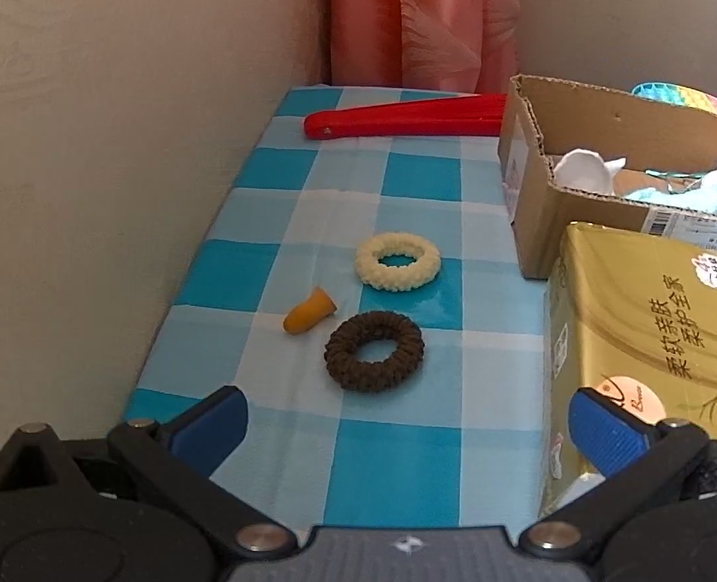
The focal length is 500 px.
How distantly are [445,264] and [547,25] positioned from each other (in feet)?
3.11

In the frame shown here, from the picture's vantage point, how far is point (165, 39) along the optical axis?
0.742 feet

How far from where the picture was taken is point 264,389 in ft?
0.77

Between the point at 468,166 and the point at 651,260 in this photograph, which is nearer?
the point at 651,260

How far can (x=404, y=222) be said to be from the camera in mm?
317

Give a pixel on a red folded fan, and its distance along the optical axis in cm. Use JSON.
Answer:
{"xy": [406, 121], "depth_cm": 38.9}

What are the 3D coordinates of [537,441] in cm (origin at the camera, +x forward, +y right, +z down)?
(20.8, 8.0, 6.9)

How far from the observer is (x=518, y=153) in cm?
29.0

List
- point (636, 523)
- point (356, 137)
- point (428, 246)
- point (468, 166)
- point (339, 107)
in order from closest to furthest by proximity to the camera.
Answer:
point (636, 523), point (428, 246), point (468, 166), point (356, 137), point (339, 107)

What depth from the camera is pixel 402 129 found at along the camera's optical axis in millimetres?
391

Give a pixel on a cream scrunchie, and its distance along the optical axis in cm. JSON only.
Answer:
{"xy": [398, 262], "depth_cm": 28.8}

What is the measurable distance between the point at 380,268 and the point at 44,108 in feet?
0.62

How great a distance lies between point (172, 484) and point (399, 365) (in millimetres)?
162

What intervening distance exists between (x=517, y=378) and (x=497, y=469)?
0.167ft

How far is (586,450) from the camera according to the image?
0.12 meters

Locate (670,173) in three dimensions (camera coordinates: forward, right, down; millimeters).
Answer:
(334, 249, -94)

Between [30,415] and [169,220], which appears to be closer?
[30,415]

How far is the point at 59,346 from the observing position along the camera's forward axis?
177mm

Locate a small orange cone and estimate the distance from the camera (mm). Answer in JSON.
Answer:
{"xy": [308, 311], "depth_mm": 252}

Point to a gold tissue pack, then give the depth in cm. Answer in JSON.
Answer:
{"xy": [653, 333], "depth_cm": 17.0}

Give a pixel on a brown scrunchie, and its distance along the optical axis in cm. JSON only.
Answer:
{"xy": [373, 351], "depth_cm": 24.7}

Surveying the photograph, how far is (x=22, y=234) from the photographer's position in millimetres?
150
